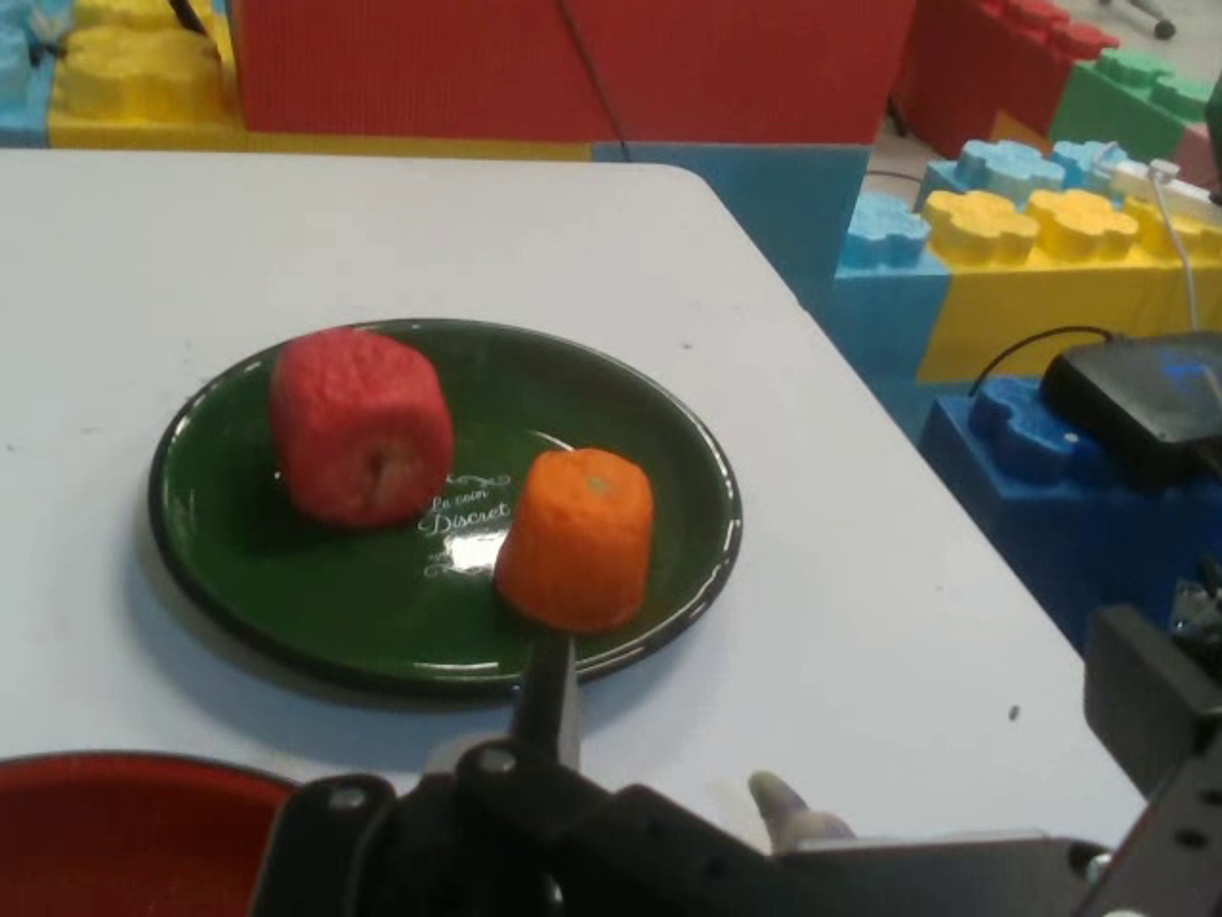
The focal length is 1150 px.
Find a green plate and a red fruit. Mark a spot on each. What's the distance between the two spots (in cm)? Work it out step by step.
Green plate: at (384, 610), depth: about 42.7 cm
Red fruit: at (363, 434), depth: about 42.9 cm
Gap in the image plane: about 6.6 cm
Depth gap = 42.9 - 42.7 = 0.2 cm
Distance = sqrt(gap in the image plane^2 + depth gap^2) = sqrt(6.6^2 + 0.2^2) = 6.6 cm
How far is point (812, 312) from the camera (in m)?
1.285
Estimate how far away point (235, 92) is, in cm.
101.6
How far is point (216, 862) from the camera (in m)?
0.319
